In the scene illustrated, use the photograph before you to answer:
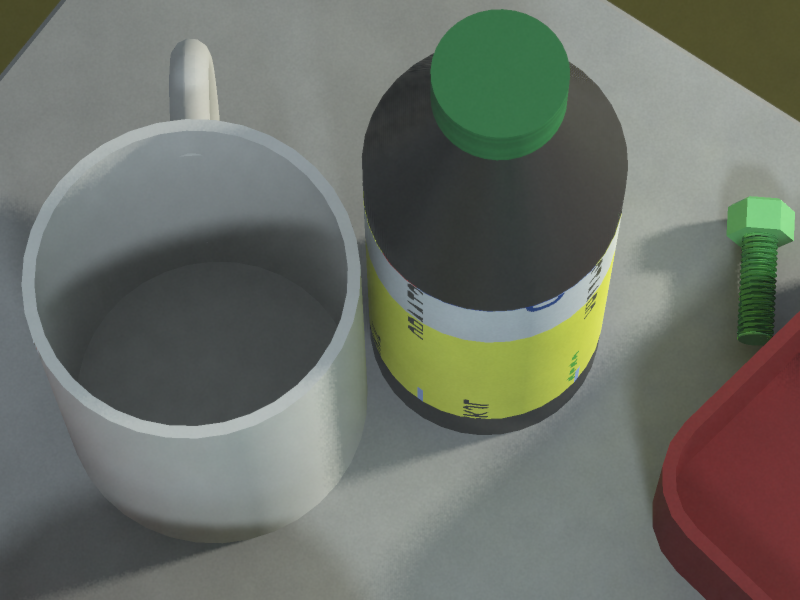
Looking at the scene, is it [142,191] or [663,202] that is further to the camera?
[663,202]

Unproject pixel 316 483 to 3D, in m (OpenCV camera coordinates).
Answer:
(-0.021, 0.047, 0.774)

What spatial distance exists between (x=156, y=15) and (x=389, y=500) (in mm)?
154

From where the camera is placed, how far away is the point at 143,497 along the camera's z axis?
75.9 centimetres

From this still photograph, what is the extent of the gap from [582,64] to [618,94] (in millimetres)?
13

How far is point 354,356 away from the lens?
730mm

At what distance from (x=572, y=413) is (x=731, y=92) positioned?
103mm

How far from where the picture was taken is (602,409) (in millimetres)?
800

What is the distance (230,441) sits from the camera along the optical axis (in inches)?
27.73

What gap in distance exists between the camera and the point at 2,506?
0.793 m

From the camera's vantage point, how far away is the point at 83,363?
801 millimetres

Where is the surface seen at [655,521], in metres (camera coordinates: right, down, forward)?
(0.066, 0.057, 0.782)

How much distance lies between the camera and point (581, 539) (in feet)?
2.588

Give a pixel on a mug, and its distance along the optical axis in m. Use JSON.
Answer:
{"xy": [201, 320], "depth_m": 0.805}

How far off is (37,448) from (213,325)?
57 millimetres

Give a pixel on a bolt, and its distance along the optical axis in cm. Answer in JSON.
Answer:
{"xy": [758, 261], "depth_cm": 80.1}

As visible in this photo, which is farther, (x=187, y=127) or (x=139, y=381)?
(x=139, y=381)

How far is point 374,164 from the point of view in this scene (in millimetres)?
691

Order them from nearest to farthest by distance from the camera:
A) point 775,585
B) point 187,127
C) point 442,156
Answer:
point 442,156 < point 187,127 < point 775,585
